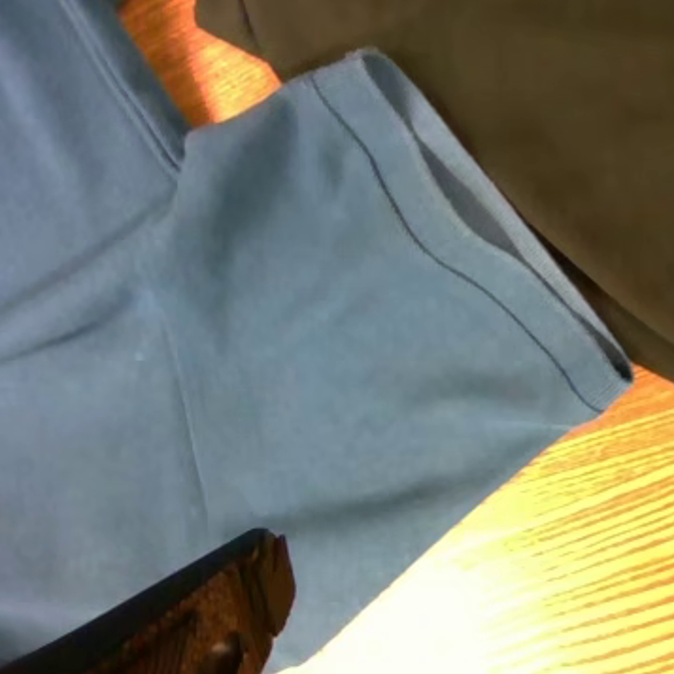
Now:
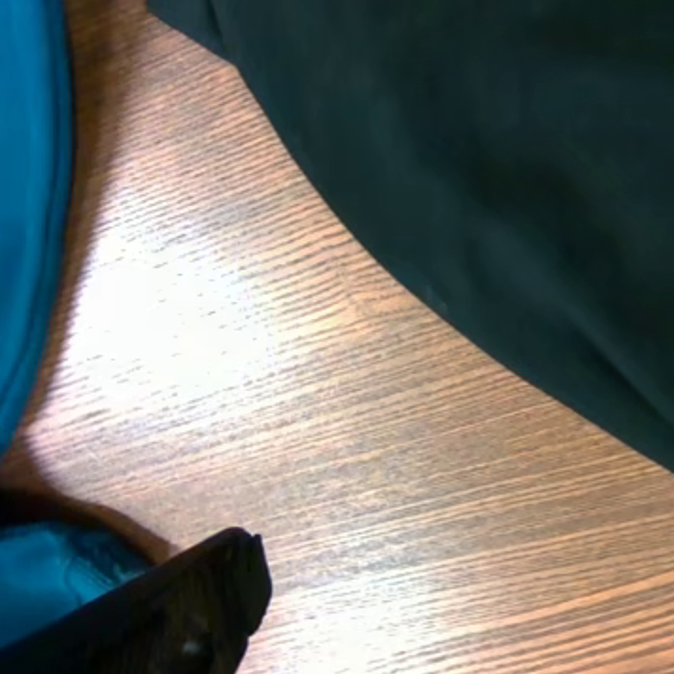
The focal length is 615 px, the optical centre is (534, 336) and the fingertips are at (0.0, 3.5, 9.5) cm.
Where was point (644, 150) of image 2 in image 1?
[601, 98]
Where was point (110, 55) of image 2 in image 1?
[170, 65]
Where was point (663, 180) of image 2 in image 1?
[619, 121]
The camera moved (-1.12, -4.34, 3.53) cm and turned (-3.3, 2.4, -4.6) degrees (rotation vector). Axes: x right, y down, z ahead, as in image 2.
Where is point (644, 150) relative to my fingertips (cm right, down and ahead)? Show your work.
Same point in image 1: (601, 98)
Lens distortion: small
With the camera's turn undone = (601, 98) rotated by (3.3, -2.4, 4.6) degrees = (597, 63)
Shift in y = 63 - 150 = -87 px
Pixels from centre = 63 - 336 = -273 px
Depth = (focal length · move down - pixels from centre · move ahead) / shift = (615 · (-4.34) - (-273) · 3.53) / (-87) = (-2669.1 - (-963.69)) / (-87) = -1705.41 / (-87) = 19.6 cm
Right of the camera = (x - centre x) · depth / focal length = (644 - 534) · 19.6 / 615 = 3.5 cm
Down from the camera = (y - centre y) · depth / focal length = (150 - 336) · 19.6 / 615 = -5.9 cm
From the fingertips = (right, down, depth) - fingertips = (3.5, -5.9, 19.6) - (0.0, 3.5, 9.5) = (3.5, -9.4, 10.1) cm
Is that point where the fingertips would close? no
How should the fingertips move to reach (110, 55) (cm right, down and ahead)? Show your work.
Same point in image 1: (170, 65)
Lens distortion: small
With the camera's turn undone = (170, 65) rotated by (3.3, -2.4, 4.6) degrees = (149, -18)
Shift in y = -18 - 55 = -73 px
Pixels from centre = -18 - 336 = -354 px
Depth = (focal length · move down - pixels from centre · move ahead) / shift = (615 · (-4.34) - (-354) · 3.53) / (-73) = (-2669.1 - (-1249.62)) / (-73) = -1419.48 / (-73) = 19.4 cm
Right of the camera ≈ -13.5 cm
Down from the camera ≈ -9.0 cm
From the fingertips = (right, down, depth) - fingertips = (-13.5, -9.0, 19.4) - (0.0, 3.5, 9.5) = (-13.5, -12.5, 9.9) cm
Is that point where the fingertips would close? no
